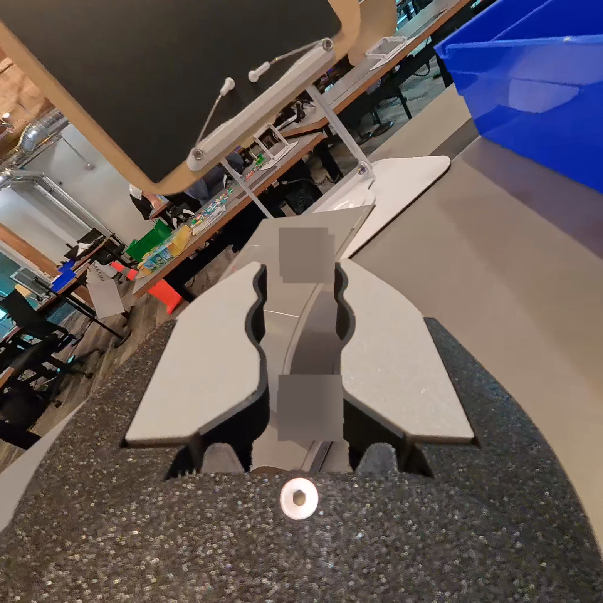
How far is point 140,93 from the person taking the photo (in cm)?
31.9

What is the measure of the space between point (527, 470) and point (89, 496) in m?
0.078

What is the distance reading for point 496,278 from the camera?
7.95 inches

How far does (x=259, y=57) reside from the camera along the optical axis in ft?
1.096

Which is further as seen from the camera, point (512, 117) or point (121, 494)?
point (512, 117)

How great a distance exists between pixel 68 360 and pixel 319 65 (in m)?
5.354

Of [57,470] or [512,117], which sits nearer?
[57,470]

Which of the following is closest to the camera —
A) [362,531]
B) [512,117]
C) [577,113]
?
[362,531]

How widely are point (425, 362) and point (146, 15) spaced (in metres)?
0.430

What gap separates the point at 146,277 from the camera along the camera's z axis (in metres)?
1.556

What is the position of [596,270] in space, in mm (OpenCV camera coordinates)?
(161, -17, 168)

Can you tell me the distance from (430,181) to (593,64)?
191mm

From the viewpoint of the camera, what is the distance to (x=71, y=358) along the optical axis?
4.385 meters

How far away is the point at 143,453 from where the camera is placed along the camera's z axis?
0.062 metres

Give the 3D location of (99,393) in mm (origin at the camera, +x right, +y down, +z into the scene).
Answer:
(-46, 21, 73)

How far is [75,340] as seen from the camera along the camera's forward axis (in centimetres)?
497.4

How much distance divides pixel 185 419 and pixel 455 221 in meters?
0.270

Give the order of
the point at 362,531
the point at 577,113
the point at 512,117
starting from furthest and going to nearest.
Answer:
the point at 512,117 → the point at 577,113 → the point at 362,531

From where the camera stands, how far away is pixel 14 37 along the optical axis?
292 mm

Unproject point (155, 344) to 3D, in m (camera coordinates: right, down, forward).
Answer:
(-0.040, 0.011, 0.085)

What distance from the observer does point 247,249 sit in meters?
0.275

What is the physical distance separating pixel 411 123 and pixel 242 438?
557mm

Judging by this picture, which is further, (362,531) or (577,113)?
(577,113)
